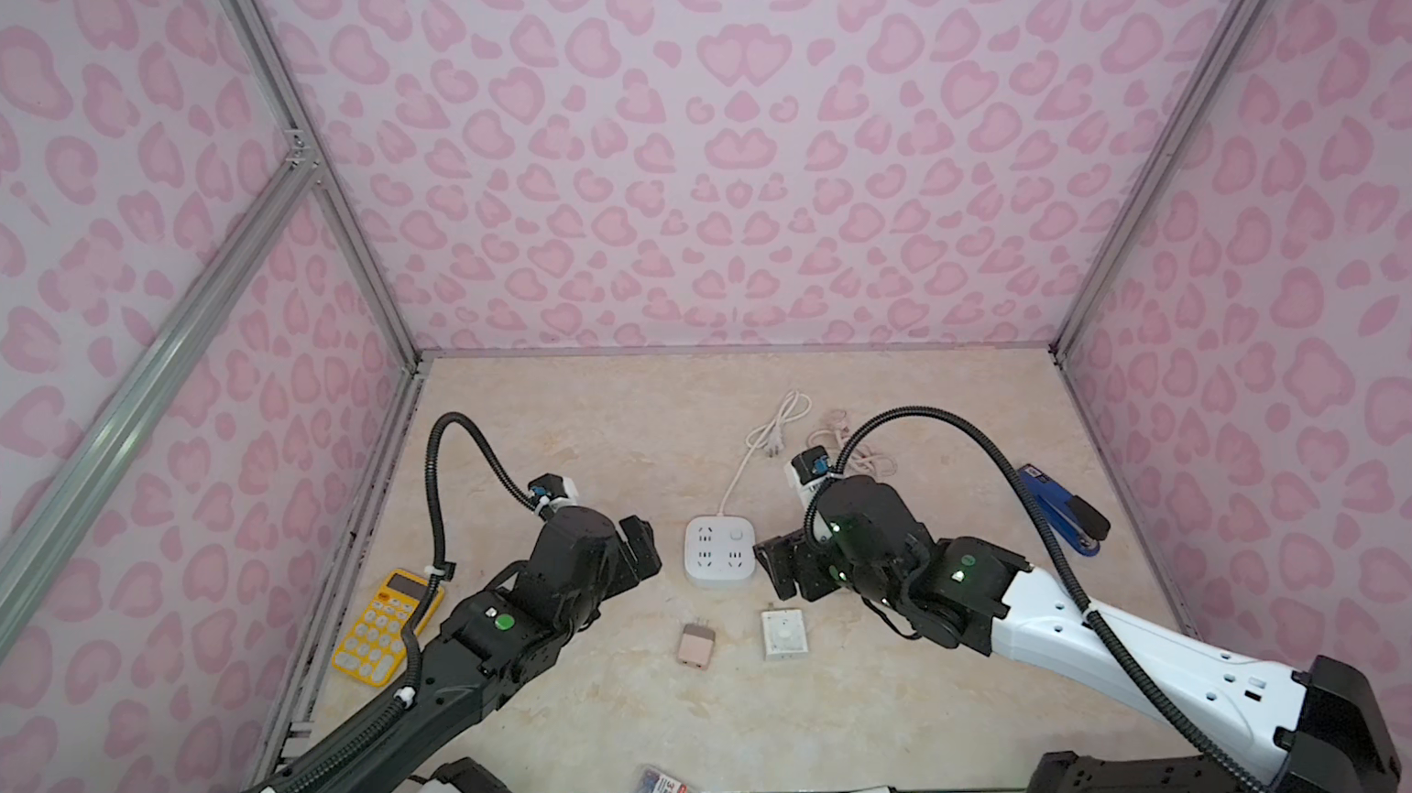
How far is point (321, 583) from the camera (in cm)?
100.6
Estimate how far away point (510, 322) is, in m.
1.221
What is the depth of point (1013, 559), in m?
0.549
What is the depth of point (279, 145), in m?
0.911
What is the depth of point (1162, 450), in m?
1.024
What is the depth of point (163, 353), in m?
0.686
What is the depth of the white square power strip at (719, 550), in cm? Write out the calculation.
Real size ≈ 10.5 cm
Edges: (719, 513), (719, 586)
Apparent size = 586 − 513 = 73 px
Focal length ≈ 690 px
Depth = focal length × real size ÷ apparent size = 690 × 10.5 ÷ 73 = 99.2 cm
